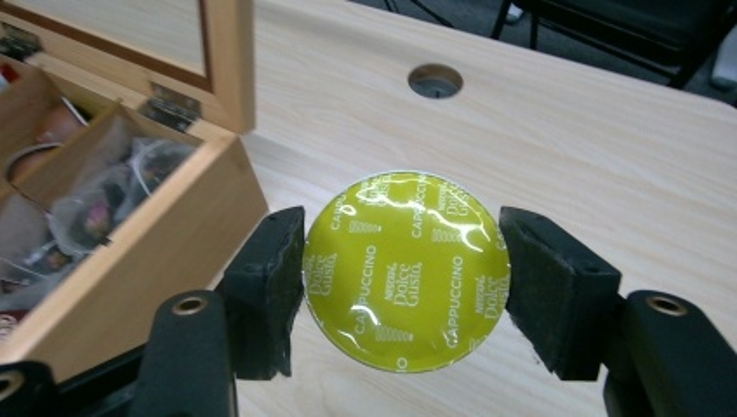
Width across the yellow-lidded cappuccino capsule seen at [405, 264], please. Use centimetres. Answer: 4.5 cm wide.
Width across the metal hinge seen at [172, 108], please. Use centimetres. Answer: 1.8 cm wide.
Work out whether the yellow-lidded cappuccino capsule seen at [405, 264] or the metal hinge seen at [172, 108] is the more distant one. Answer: The metal hinge lies farther out.
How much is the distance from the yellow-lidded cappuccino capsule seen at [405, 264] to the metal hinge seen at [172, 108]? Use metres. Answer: That's roughly 0.193 m.
